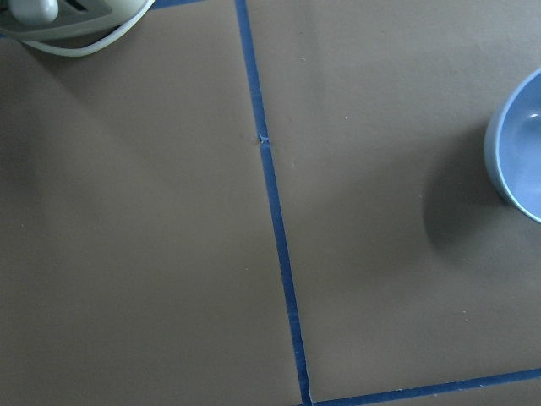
<question>Estimate how far the point at (232, 188) lies from the point at (207, 266) in the physical scene. Write numbers in words.</question>
<answer>eight centimetres</answer>
<question>Guess how far the point at (232, 188) is from the lens. Write numbers in words.</question>
<answer>thirty-five centimetres</answer>
<question>What's the z-distance of the point at (499, 353) from the camera? Write numbers in words.</question>
<answer>thirty-seven centimetres</answer>
<question>From this vantage point, how far off is the point at (210, 49)? Write numbers in words.</question>
<answer>thirty-four centimetres</answer>
